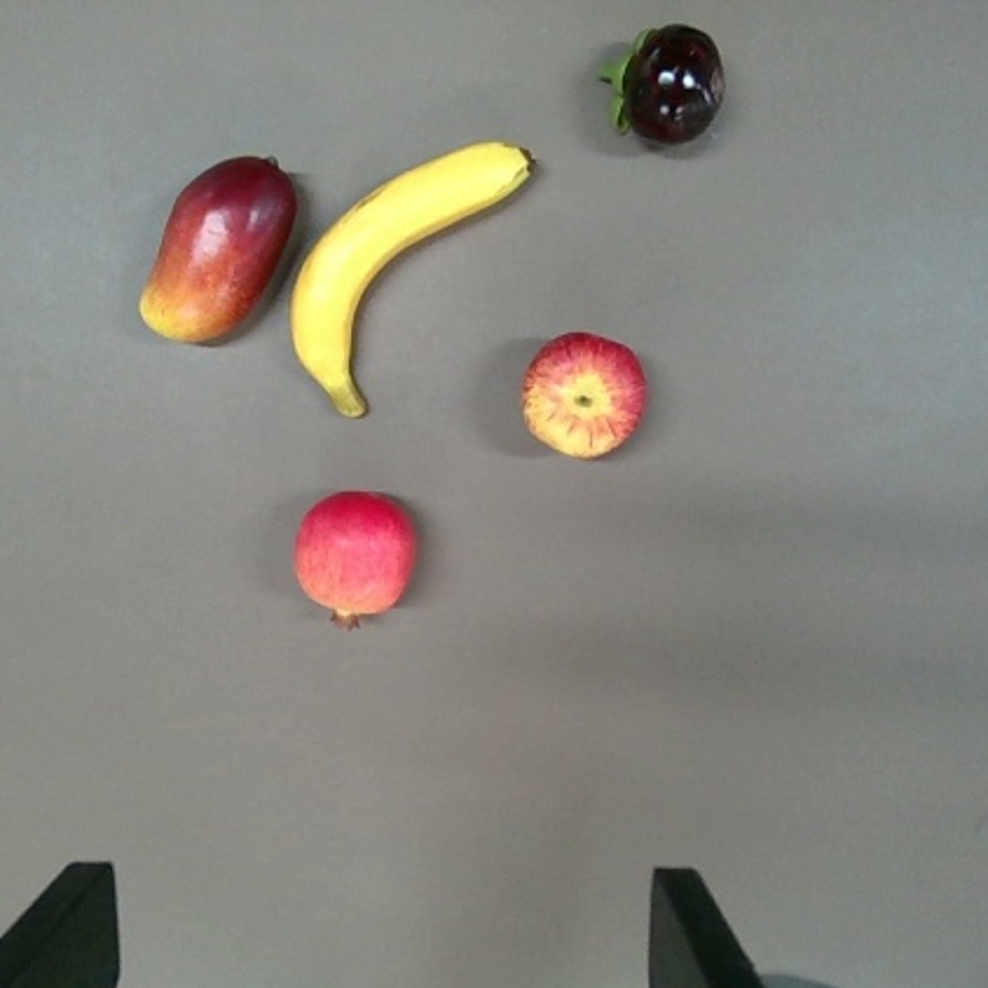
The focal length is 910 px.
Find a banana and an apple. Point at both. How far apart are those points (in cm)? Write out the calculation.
Banana: at (467, 181), depth ≈ 53.1 cm
Apple: at (586, 380), depth ≈ 52.5 cm
Gap in the image plane ≈ 13.7 cm
Depth gap = 53.1 − 52.5 = 0.6 cm
Straight-line distance = √(gap in the image plane² + depth gap²) = √(13.7² + 0.6²) = 13.7 cm
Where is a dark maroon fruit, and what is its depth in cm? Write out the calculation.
Location: (670, 80)
Edge pixels: (614, 103), (721, 69)
Span in pixels = √((721 − 614)² + (103 − 69)²) = 112 px
Physical span ≈ 6.0 cm
Distance from the camera = focal length × physical span / span in pixels = 910 × 6.0 / 112 = 48.8 cm
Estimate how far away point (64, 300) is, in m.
0.588
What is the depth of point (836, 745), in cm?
63.3
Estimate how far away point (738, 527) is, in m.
0.603
